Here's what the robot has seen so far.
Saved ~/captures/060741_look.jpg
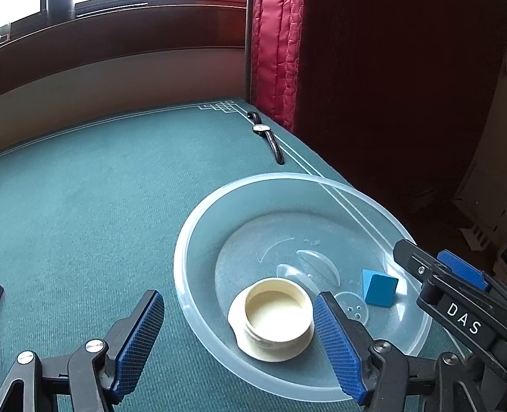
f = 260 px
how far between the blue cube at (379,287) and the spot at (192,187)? 23.4 centimeters
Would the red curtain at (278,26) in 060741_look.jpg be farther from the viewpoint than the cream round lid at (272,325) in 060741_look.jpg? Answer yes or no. yes
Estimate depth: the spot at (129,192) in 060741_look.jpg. 28.7 centimeters
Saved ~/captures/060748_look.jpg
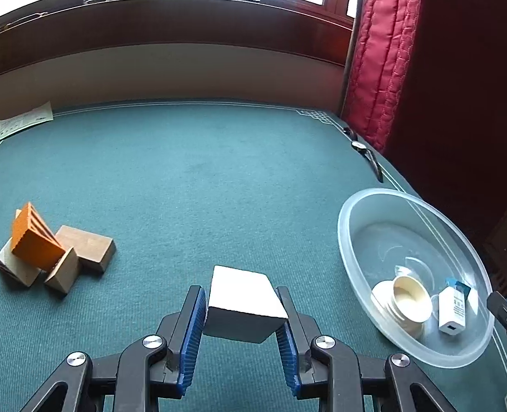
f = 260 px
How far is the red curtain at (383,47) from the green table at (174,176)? 48.4 centimeters
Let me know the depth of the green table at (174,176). 29.5 centimeters
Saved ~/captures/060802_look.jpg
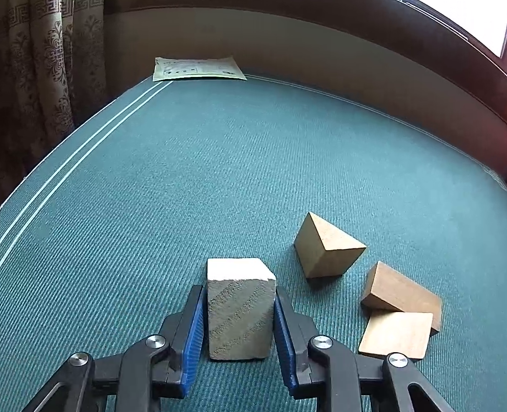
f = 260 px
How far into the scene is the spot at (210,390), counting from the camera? 9.5 centimeters
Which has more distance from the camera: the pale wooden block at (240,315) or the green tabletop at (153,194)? the green tabletop
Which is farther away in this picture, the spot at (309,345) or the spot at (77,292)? the spot at (77,292)
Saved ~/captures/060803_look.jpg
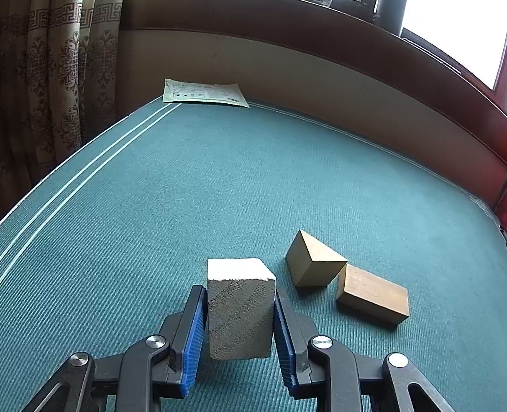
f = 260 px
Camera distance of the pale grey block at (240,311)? 10.6 centimeters
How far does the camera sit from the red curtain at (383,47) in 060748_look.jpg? 40.9 centimeters
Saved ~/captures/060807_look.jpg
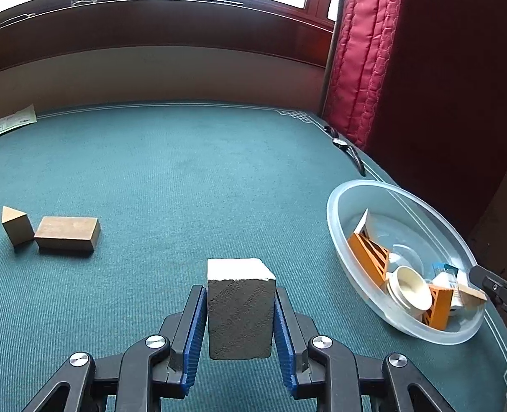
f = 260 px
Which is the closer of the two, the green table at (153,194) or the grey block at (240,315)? the grey block
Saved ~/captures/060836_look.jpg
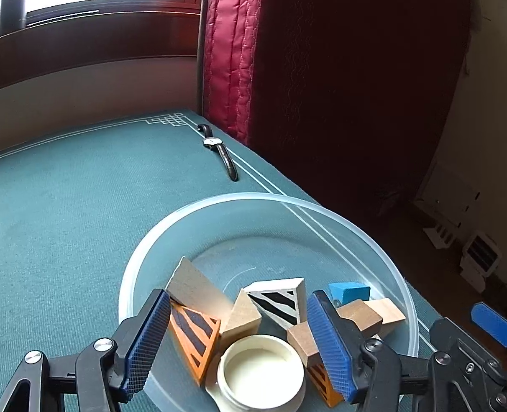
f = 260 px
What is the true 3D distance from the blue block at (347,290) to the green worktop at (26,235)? 32.2 centimeters
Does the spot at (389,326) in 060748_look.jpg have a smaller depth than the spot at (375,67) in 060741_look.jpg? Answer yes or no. yes
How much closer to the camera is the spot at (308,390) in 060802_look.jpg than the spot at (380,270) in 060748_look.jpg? 18.1 centimeters
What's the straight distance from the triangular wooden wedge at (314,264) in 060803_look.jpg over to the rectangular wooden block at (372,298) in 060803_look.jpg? 5.4 centimeters
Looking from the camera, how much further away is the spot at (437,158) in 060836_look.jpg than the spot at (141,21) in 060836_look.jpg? 116.3 centimeters
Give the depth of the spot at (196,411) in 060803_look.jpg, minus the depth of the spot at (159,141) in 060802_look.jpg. -12.8 centimeters
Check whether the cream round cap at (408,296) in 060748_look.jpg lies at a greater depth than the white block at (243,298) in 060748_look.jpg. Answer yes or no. yes
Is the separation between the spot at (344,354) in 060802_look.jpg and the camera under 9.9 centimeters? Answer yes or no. yes
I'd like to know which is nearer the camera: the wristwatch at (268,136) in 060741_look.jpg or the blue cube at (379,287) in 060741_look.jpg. the blue cube
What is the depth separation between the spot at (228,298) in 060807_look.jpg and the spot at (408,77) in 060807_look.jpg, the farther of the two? 30.9 centimeters
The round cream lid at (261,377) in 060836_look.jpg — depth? 13.4 centimeters
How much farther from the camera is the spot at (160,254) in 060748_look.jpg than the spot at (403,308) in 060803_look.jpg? 5.3 centimeters
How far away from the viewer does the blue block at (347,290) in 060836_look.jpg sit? 19.8 centimeters
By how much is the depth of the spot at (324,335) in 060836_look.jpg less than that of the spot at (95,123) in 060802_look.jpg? 14.5 centimeters
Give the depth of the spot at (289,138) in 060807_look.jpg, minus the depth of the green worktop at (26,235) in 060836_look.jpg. 26.0 centimeters
